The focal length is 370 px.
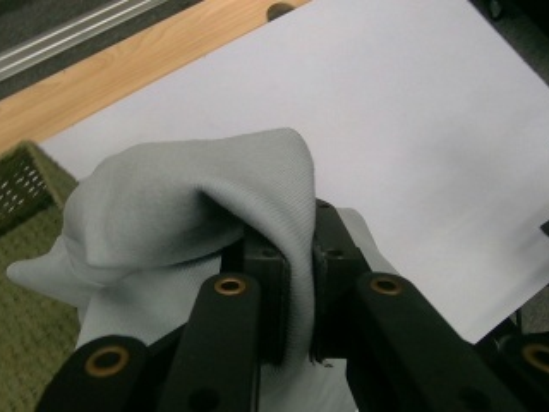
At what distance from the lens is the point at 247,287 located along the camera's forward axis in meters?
0.072

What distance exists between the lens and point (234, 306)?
0.217 feet

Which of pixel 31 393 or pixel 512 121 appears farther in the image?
pixel 512 121

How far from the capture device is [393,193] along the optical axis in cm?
48.9

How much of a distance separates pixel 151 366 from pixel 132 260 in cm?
5.3

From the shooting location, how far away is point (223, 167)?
0.093 m

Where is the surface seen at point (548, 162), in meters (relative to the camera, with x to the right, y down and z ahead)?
(0.369, -0.059, 0.526)

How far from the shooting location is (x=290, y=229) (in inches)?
3.40

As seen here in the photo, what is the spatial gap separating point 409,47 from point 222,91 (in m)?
0.281

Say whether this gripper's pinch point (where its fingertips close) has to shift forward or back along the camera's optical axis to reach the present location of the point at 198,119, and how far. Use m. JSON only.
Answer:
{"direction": "forward", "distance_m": 0.369}

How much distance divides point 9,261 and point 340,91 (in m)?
0.465

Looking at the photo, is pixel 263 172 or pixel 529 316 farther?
pixel 529 316

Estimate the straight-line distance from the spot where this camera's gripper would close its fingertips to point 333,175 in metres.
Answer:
0.381

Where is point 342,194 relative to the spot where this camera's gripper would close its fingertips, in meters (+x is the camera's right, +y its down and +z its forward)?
(0.083, -0.022, 0.366)

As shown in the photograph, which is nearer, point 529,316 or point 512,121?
point 512,121

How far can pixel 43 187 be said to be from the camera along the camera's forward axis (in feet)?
1.310

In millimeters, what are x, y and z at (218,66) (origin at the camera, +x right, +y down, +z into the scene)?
(-77, -192, 506)

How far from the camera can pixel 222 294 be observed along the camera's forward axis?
6.9 cm

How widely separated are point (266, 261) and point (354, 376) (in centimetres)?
2.9

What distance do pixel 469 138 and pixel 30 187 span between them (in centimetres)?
55.2

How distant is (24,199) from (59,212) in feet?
0.128

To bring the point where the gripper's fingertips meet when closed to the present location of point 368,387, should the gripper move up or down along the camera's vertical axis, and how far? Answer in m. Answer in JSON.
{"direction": "down", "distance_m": 0.026}

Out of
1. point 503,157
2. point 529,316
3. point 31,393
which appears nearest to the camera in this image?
point 31,393

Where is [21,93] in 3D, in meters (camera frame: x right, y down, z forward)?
(-0.346, -0.154, 0.483)

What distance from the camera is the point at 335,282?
0.081m

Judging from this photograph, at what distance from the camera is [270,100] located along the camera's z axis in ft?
1.650

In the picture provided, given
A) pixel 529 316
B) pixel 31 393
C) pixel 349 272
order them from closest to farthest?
pixel 349 272
pixel 31 393
pixel 529 316
